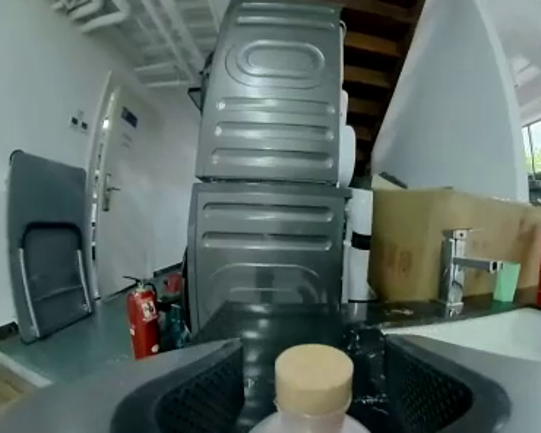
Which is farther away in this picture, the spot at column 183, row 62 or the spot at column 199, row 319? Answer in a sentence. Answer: Comparing the spot at column 183, row 62 with the spot at column 199, row 319, the object at greater depth is the spot at column 183, row 62.
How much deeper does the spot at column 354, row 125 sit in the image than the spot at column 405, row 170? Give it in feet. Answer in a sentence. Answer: The additional distance from the camera to the spot at column 354, row 125, beyond the spot at column 405, row 170, is 1.1 feet.
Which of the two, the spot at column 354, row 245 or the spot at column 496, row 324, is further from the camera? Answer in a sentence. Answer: Of the spot at column 354, row 245 and the spot at column 496, row 324, the camera is farther from the spot at column 354, row 245.
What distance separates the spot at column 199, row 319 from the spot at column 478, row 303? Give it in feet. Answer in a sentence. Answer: The actual distance between the spot at column 199, row 319 and the spot at column 478, row 303 is close to 2.7 feet.
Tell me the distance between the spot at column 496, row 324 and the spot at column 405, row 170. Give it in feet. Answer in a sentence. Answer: The distance separating the spot at column 496, row 324 and the spot at column 405, row 170 is roughly 5.4 feet.
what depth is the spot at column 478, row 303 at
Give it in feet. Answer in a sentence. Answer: Looking through the camera, the spot at column 478, row 303 is about 1.1 feet away.
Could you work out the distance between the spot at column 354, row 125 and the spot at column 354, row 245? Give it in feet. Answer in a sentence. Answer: The spot at column 354, row 245 lies at a distance from the spot at column 354, row 125 of about 4.3 feet.
